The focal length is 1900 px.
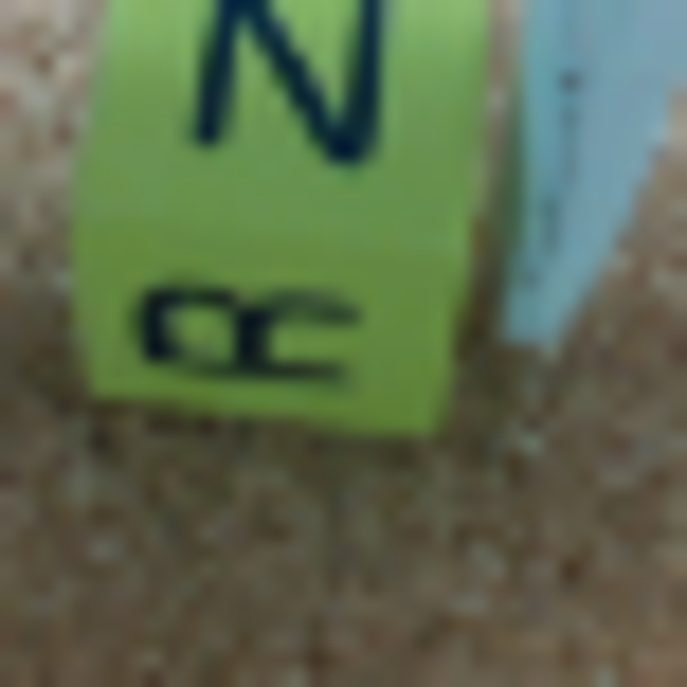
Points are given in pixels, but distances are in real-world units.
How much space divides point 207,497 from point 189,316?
0.073 feet

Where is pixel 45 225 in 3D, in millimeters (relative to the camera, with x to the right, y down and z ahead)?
(-31, -12, 199)

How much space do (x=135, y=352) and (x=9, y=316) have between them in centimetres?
2.3

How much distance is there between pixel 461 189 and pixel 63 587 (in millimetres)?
55

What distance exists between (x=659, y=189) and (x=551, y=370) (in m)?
0.026

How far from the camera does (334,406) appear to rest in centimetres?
18.1

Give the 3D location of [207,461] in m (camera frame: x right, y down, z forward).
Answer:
(-0.013, 0.011, 0.186)

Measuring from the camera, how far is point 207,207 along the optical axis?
0.158m

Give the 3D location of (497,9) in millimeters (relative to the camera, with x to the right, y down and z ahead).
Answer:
(18, -39, 217)

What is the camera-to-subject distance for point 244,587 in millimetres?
179

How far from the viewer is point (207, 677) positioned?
0.175 m

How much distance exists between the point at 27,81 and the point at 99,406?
0.139 ft

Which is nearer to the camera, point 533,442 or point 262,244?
point 262,244

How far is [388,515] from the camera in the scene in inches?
7.21

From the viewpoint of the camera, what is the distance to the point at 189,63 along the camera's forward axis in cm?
16.2

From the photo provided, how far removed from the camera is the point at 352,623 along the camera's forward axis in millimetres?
178

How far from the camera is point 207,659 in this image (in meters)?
0.175

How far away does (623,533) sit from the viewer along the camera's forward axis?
7.20 inches

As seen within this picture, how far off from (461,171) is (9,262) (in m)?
0.059

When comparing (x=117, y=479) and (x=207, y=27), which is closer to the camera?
(x=207, y=27)

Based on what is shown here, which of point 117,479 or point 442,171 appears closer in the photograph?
point 442,171
